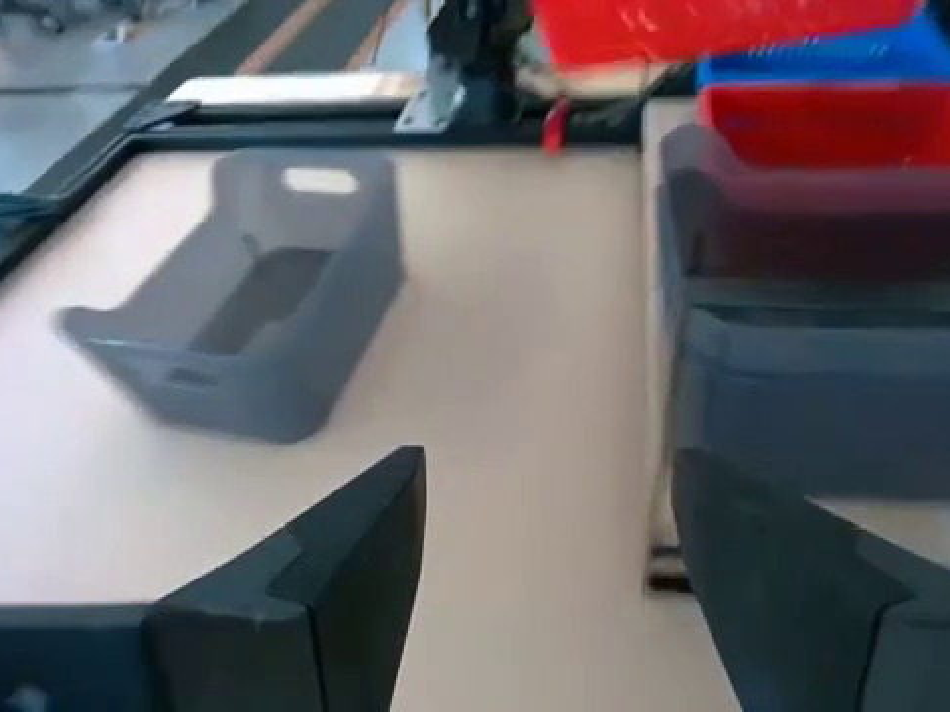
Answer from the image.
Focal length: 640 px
the grey basket at 309,218 physical width: 20.7cm
the blue basket at 903,52 → the grey basket at 309,218 length: 45.2cm
camera range to the blue basket at 903,52: 46.2cm
